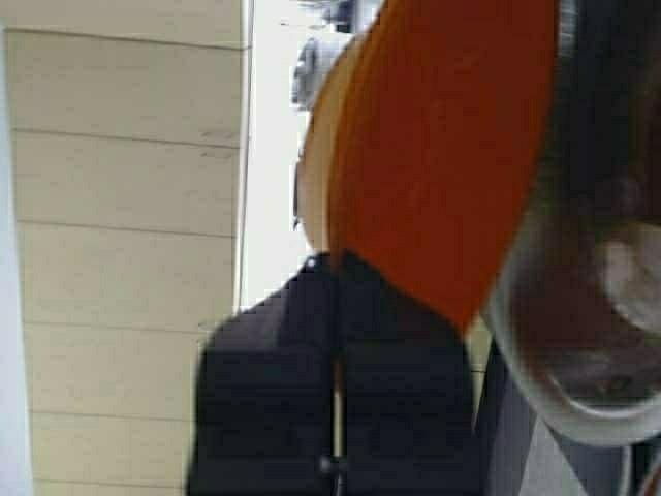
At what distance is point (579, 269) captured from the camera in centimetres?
23.9

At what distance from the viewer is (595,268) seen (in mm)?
233

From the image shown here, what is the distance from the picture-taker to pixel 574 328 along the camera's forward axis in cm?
24.2

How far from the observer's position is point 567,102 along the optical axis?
0.234 m
